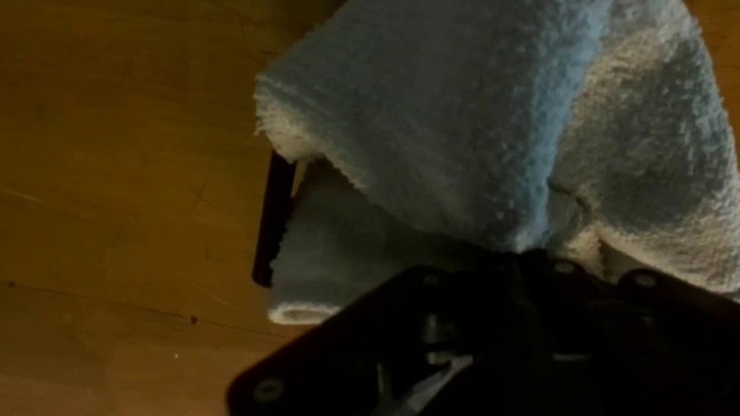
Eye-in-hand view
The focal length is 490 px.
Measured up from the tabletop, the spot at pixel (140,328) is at 0 mm.
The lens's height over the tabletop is 286 mm.
